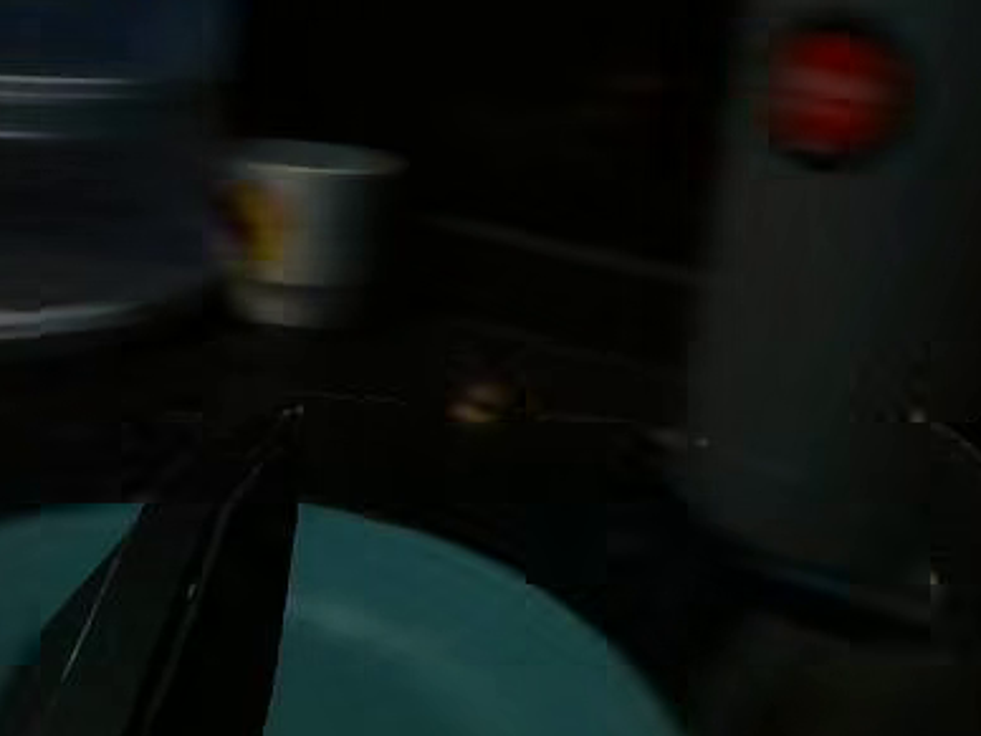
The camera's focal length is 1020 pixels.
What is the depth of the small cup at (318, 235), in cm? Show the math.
Physical size ≈ 7.1 cm
Endpoints: (226, 226), (380, 241)
Apparent size = √((380 − 226)² + (241 − 226)²) = 155 px
Depth = focal length × physical size ÷ apparent size = 1020 × 7.1 ÷ 155 = 46.7 cm
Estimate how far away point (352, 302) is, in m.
0.495
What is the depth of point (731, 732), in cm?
30.0
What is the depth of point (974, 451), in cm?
9.4
